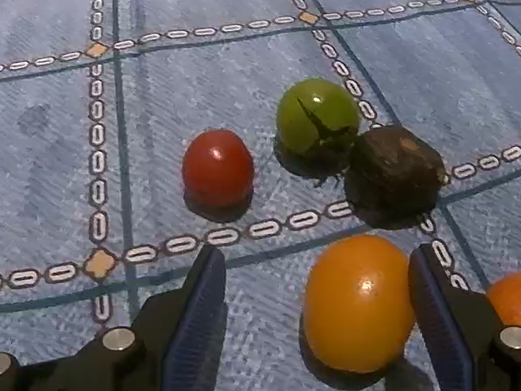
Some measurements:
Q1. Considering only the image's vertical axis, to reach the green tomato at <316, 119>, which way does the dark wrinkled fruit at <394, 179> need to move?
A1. up

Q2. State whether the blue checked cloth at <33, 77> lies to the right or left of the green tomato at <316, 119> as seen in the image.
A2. left

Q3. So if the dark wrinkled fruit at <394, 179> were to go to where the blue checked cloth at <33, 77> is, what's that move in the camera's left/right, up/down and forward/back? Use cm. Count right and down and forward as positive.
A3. [-17.9, -4.9, 3.9]

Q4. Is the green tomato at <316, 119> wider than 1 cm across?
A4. yes

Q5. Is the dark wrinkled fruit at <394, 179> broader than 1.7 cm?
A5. yes

